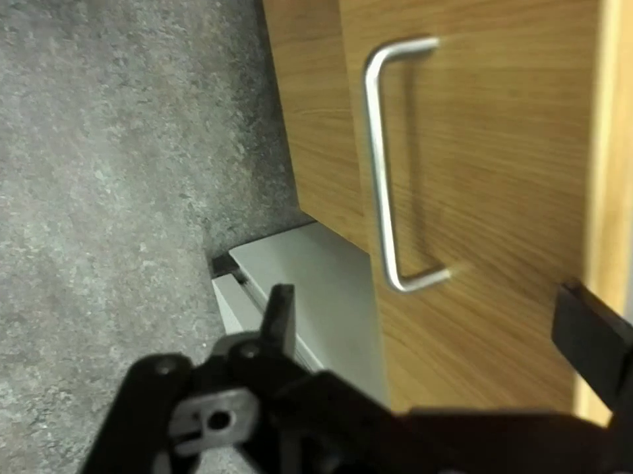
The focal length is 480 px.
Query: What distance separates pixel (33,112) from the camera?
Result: About 813 mm from the camera.
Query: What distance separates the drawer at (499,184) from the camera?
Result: About 176 mm from the camera.
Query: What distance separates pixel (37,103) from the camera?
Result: About 812 mm from the camera.
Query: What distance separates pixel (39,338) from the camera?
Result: About 918 mm from the camera.
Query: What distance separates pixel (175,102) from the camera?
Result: About 892 mm from the camera.
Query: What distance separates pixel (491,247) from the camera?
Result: About 190 mm from the camera.
